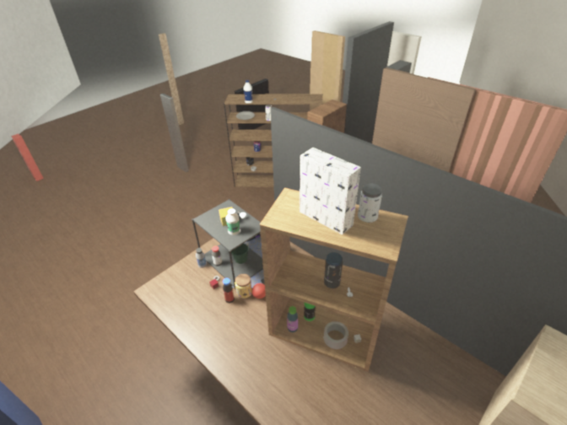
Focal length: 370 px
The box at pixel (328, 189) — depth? roughly 1.09 metres
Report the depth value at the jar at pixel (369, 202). roughly 1.13 metres
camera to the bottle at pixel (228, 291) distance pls roughly 1.68 metres
